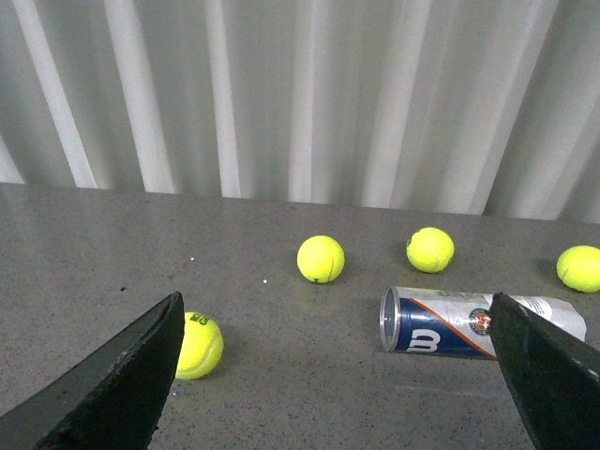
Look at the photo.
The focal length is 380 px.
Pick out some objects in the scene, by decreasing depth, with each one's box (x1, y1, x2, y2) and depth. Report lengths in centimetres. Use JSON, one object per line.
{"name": "yellow tennis ball", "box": [407, 227, 455, 273], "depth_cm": 54.0}
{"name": "yellow tennis ball", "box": [557, 246, 600, 293], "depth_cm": 53.2}
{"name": "yellow tennis ball", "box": [297, 235, 345, 284], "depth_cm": 50.5}
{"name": "tennis ball can", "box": [380, 286, 587, 360], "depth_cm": 38.8}
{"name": "yellow tennis ball", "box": [175, 312, 224, 380], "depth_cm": 36.6}

